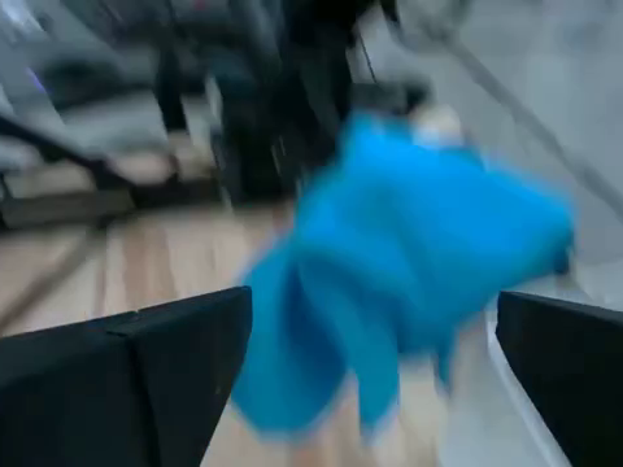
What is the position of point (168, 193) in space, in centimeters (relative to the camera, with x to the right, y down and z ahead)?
(-20.9, -5.8, 62.9)

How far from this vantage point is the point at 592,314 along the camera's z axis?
3.08 inches

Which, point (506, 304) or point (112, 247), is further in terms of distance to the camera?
point (112, 247)

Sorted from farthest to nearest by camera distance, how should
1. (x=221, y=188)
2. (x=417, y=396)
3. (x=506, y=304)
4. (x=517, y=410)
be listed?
(x=221, y=188)
(x=417, y=396)
(x=517, y=410)
(x=506, y=304)

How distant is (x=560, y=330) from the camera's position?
8.7 centimetres

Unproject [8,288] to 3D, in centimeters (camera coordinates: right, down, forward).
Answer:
(-36.3, 6.6, 52.2)

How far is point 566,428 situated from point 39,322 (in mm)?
546

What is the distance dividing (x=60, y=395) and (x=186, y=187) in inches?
23.83

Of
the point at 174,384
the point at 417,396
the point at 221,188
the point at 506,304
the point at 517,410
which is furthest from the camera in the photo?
the point at 221,188

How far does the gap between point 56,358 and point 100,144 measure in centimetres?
71.4

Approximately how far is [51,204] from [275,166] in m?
0.316

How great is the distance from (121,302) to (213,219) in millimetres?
166

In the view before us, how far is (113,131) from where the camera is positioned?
0.707 meters

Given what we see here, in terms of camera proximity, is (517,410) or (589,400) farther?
(517,410)

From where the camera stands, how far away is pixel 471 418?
304mm

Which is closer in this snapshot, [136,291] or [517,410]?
[517,410]

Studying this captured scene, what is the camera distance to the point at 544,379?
91 millimetres

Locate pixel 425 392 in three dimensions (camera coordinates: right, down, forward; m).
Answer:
(0.123, 0.172, 0.445)

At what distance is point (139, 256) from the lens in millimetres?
560

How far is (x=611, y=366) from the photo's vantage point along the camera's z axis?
7.4 centimetres

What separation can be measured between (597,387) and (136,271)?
540mm

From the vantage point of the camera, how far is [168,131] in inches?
28.12

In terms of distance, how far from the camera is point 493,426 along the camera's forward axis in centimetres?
27.3
